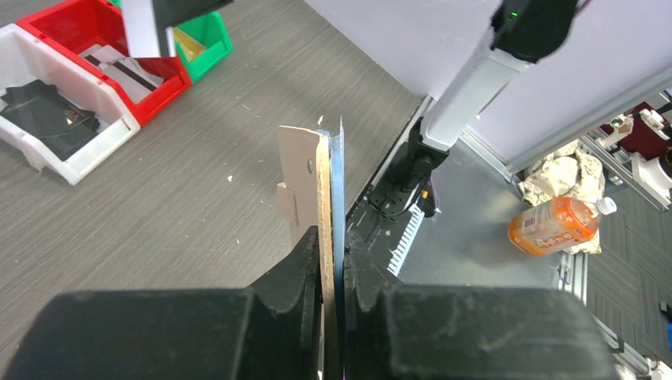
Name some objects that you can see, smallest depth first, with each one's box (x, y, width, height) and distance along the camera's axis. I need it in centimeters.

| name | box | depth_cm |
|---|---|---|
| white plastic bin | [0, 25, 140, 160] | 45.2 |
| red plastic bin | [17, 0, 175, 126] | 49.6 |
| orange drink bottle | [508, 196, 109, 60] | 68.3 |

